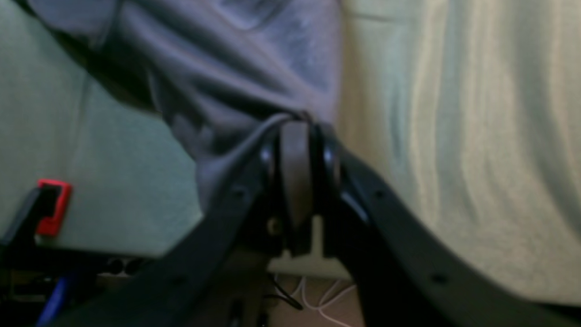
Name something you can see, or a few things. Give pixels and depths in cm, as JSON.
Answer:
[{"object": "red clip", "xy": [52, 207], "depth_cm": 20.3}]

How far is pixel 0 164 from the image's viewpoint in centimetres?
21.6

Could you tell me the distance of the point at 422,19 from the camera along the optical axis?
8.82 inches

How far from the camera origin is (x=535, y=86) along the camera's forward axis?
0.211m

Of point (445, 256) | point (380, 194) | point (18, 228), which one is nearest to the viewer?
point (445, 256)

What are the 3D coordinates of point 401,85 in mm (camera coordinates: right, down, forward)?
(78, -54, 216)

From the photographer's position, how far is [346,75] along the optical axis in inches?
8.61

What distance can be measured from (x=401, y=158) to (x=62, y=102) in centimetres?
23.0

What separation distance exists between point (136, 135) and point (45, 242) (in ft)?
0.280

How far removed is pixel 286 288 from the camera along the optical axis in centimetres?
89.6

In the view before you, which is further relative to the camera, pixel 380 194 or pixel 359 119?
pixel 359 119

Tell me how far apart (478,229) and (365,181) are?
0.157m

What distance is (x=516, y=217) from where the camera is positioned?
0.645ft

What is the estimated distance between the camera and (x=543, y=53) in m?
0.214

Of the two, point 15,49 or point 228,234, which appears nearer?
point 228,234

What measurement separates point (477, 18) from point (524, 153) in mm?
103

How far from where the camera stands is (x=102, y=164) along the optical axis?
21.3cm

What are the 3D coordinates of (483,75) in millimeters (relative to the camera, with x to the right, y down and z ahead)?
(137, -62, 214)
